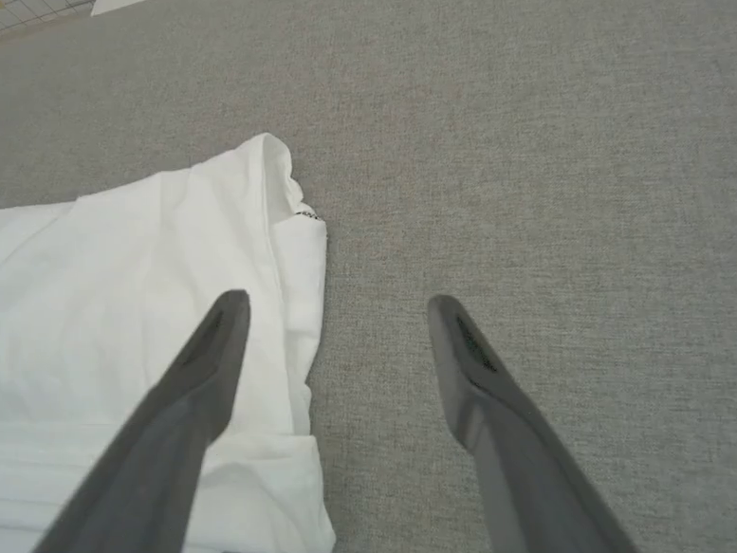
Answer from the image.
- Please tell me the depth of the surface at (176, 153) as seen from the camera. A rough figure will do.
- Close to 0.27 meters.
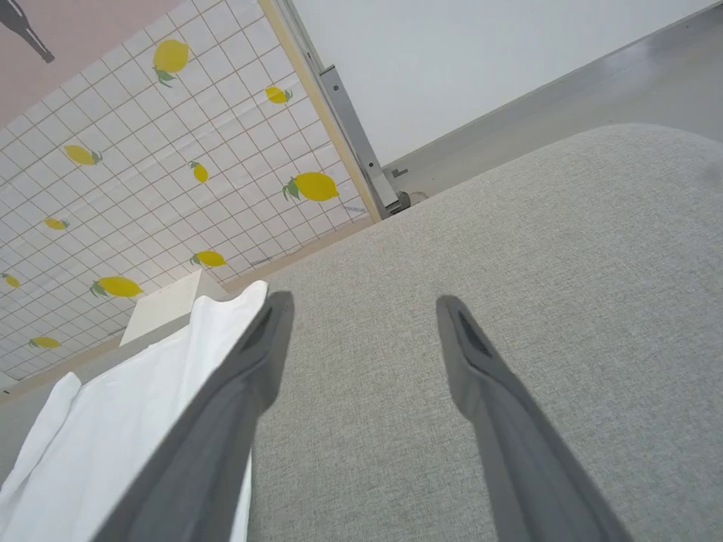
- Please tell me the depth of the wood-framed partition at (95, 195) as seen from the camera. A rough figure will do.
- Close to 0.80 meters.
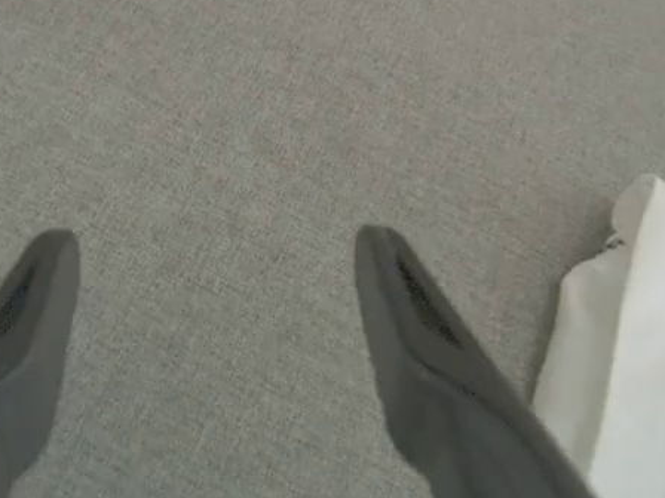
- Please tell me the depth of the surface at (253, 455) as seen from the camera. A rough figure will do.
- Close to 0.19 meters.
